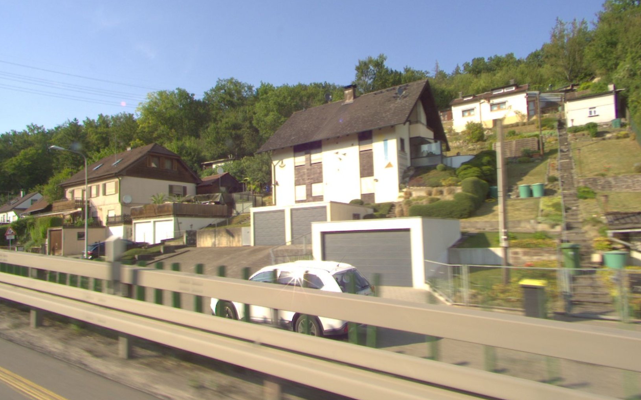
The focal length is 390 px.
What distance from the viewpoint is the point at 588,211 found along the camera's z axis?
21.8 m

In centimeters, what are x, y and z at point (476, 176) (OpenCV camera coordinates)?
(1115, -164, 2782)

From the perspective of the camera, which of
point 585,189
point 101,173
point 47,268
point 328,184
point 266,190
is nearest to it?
point 47,268

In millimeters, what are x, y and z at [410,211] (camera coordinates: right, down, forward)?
(5785, 686, 24875)

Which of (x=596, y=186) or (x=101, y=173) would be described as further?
(x=101, y=173)

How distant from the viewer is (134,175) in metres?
39.0

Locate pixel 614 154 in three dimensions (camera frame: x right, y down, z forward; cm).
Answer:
(2460, -368, 3271)

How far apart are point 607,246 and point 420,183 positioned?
1427 centimetres

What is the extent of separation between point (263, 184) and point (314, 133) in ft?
49.7

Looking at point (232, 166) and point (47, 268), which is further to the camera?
point (232, 166)

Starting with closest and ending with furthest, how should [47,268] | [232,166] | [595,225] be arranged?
[47,268] → [595,225] → [232,166]

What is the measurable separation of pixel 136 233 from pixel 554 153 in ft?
128

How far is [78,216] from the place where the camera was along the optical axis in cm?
3773

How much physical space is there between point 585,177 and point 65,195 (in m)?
53.5

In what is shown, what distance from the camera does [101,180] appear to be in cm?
4017

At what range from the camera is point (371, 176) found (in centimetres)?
3001

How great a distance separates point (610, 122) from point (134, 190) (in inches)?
1973

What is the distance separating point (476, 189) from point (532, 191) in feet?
17.8

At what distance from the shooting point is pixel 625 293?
9721 mm

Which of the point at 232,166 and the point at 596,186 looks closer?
the point at 596,186

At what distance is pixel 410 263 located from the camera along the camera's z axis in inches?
588

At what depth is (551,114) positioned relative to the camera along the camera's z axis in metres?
49.4

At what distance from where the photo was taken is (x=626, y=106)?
42.3m
